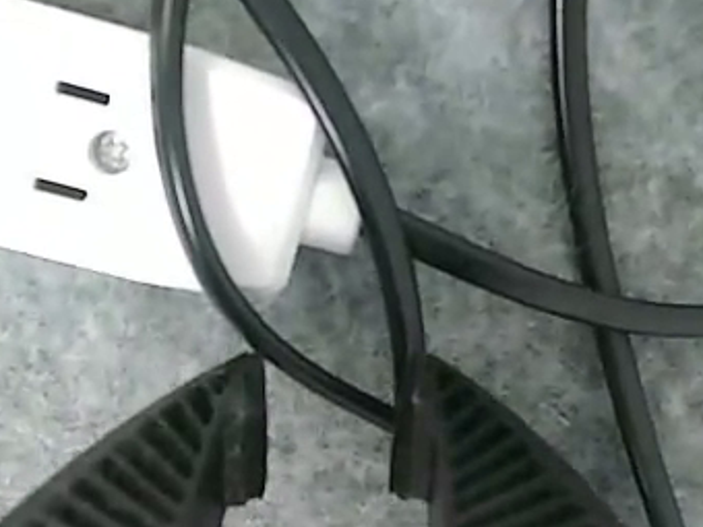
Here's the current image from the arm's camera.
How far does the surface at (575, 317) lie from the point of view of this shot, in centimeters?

About 13.3 centimetres.

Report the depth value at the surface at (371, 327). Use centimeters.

The surface at (371, 327) sits about 14.0 centimetres away.

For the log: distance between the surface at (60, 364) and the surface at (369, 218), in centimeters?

Close to 5.3 centimetres.

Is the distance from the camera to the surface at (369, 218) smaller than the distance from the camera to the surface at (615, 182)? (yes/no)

Yes.

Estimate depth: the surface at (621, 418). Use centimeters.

It's about 14.3 centimetres away.

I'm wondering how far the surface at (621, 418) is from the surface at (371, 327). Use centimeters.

My estimate is 4.1 centimetres.

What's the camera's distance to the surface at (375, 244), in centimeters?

I'd say 12.0 centimetres.

